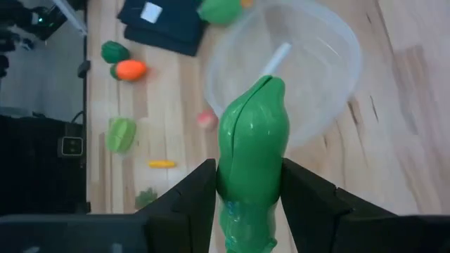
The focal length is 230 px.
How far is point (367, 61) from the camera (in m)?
0.257
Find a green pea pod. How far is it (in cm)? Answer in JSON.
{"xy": [254, 128], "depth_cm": 8.8}
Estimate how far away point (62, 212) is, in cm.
53.4
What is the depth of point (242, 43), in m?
0.323
